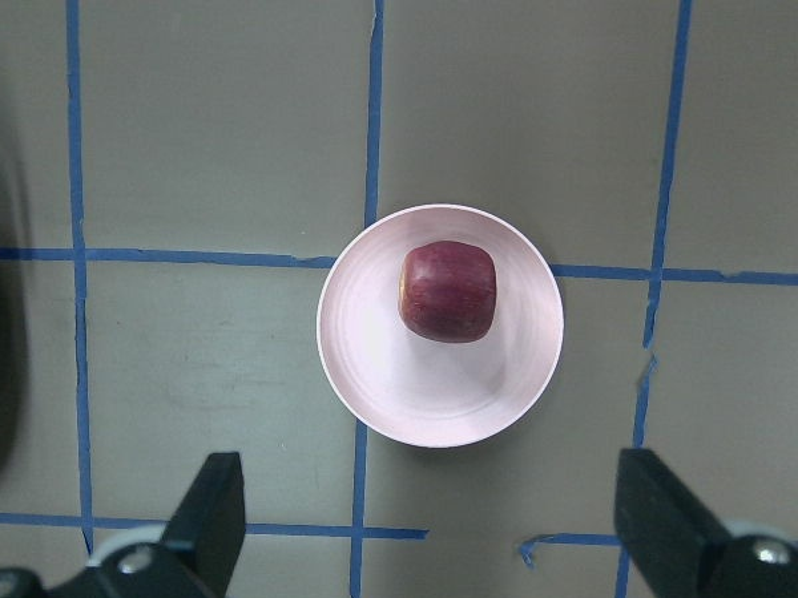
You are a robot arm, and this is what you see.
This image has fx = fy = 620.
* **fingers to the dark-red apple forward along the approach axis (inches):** 11.2
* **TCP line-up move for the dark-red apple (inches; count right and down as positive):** [1.1, -0.2]
